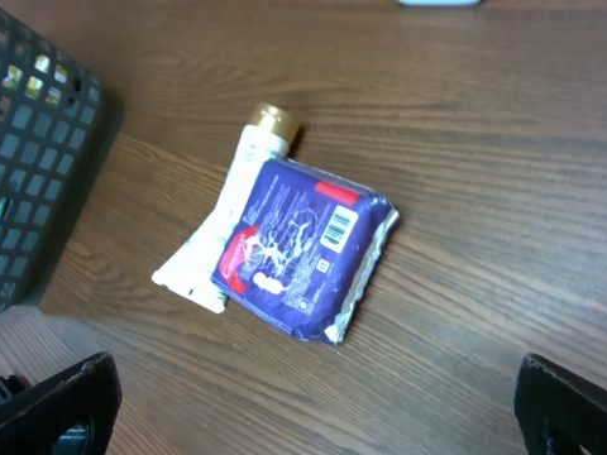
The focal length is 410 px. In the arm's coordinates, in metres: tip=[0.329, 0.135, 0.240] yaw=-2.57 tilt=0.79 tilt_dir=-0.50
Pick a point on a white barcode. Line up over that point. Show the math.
White barcode: at (345, 216)
Where the gripper would land: (459, 343)
Error right in the picture ≈ -0.069 m
Error up in the picture ≈ 0.094 m
Picture right, in the arm's axes = (cos(yaw), sin(yaw)) = (cos(-2.57), sin(-2.57)) = (-0.841, -0.541)
Picture up, in the arm's axes = (-sin(yaw), cos(yaw)) = (0.541, -0.841)
Move = error right × picture right + error up × picture up = -0.069 × (-0.841, -0.541) + 0.094 × (0.541, -0.841) = (0.109, -0.042) m
New position = tip + move = (0.329, 0.135) + (0.109, -0.042) = (0.438, 0.093) m
Distance to move = √(0.109² + (-0.042)²) = 0.117 m
Lined up already (within 0.02 m)? 0.117 ≥ 0.02, so no
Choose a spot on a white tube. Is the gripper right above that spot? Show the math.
White tube: at (182, 276)
Where the gripper would land: (459, 343)
Error right in the picture ≈ -0.252 m
Error up in the picture ≈ 0.059 m
Picture right, in the arm's axes = (cos(yaw), sin(yaw)) = (cos(-2.57), sin(-2.57)) = (-0.841, -0.541)
Picture up, in the arm's axes = (-sin(yaw), cos(yaw)) = (0.541, -0.841)
Move = error right × picture right + error up × picture up = -0.252 × (-0.841, -0.541) + 0.059 × (0.541, -0.841) = (0.244, 0.087) m
New position = tip + move = (0.329, 0.135) + (0.244, 0.087) = (0.573, 0.222) m
Distance to move = √(0.244² + 0.087²) = 0.259 m
Lined up (within 0.02 m)? 0.259 ≥ 0.02, so no
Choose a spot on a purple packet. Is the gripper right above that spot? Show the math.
Purple packet: at (300, 257)
Where the gripper would land: (459, 343)
Error right in the picture ≈ -0.109 m
Error up in the picture ≈ 0.065 m
Picture right, in the arm's axes = (cos(yaw), sin(yaw)) = (cos(-2.57), sin(-2.57)) = (-0.841, -0.541)
Picture up, in the arm's axes = (-sin(yaw), cos(yaw)) = (0.541, -0.841)
Move = error right × picture right + error up × picture up = -0.109 × (-0.841, -0.541) + 0.065 × (0.541, -0.841) = (0.127, 0.004) m
New position = tip + move = (0.329, 0.135) + (0.127, 0.004) = (0.456, 0.139) m
Distance to move = √(0.127² + 0.004²) = 0.127 m
Lined up (within 0.02 m)? 0.127 ≥ 0.02, so no
